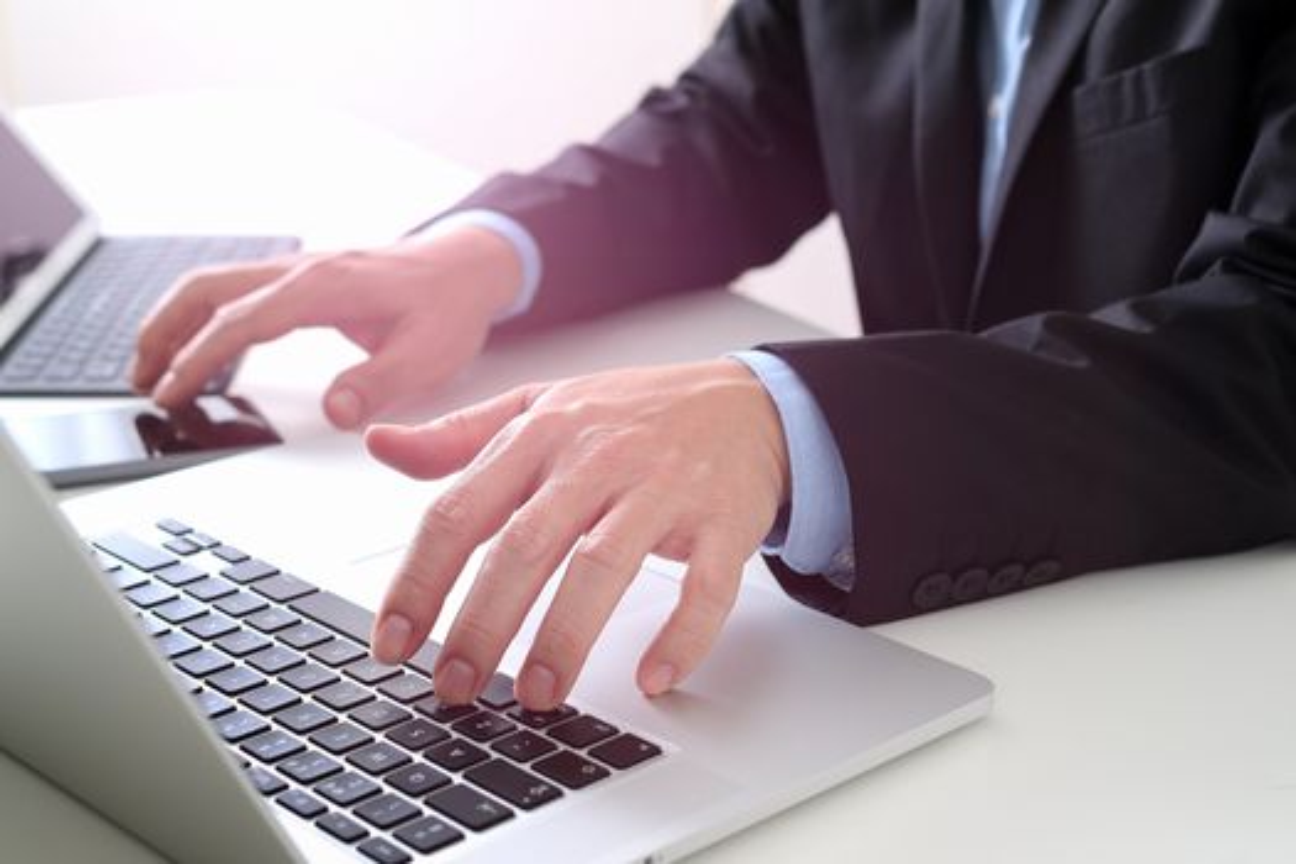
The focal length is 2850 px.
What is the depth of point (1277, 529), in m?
1.415
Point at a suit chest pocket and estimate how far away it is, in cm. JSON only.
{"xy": [1141, 95], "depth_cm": 164.0}
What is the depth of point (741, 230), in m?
1.941
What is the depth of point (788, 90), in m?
2.009
